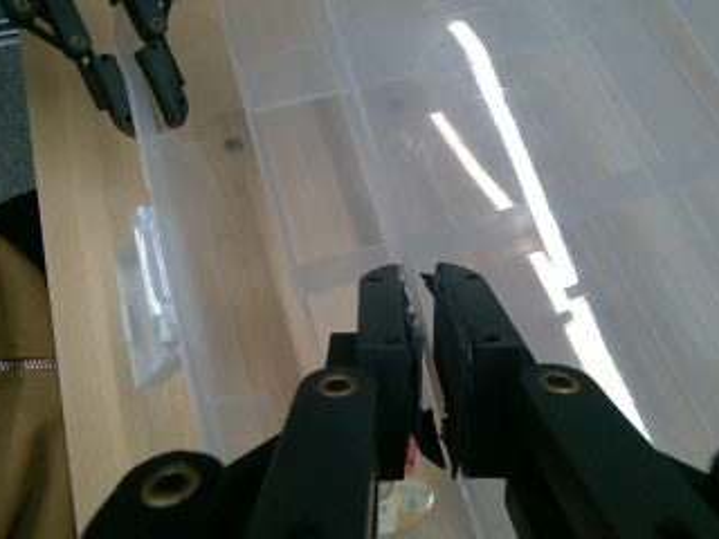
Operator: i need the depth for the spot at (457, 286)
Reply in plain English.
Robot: Close to 3.7 inches.
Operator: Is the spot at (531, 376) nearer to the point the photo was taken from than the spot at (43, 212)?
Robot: Yes
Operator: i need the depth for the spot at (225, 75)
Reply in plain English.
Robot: I'd estimate 14.4 inches.
